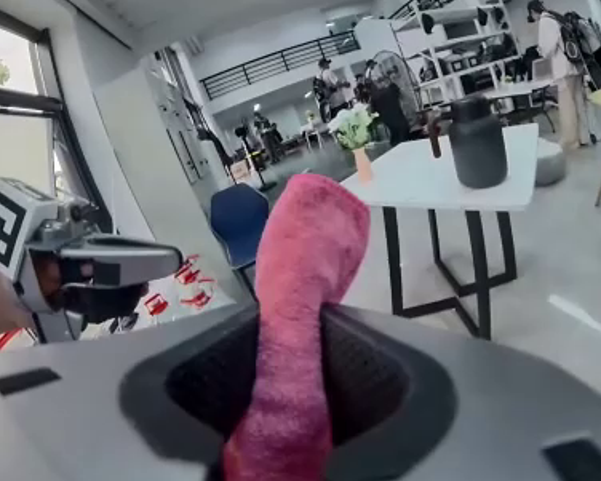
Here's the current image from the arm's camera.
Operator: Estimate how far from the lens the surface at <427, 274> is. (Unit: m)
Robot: approximately 1.42 m
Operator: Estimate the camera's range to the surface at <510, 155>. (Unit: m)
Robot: approximately 0.59 m
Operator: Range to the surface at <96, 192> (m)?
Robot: approximately 1.41 m
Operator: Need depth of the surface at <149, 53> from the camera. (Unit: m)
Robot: approximately 2.03 m
